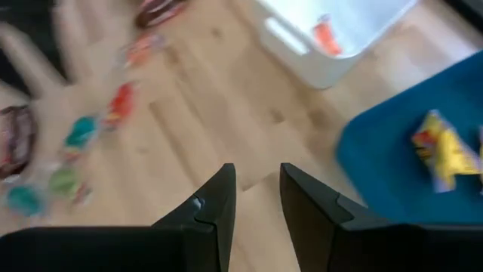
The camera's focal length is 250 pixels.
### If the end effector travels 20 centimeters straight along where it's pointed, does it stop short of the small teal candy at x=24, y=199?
no

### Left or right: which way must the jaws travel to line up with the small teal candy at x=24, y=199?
left

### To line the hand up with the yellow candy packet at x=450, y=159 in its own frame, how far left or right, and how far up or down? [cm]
19.5 to the right / 5.1 down

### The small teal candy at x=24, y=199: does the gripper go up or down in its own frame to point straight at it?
down

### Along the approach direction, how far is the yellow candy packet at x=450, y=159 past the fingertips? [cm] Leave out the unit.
12.1

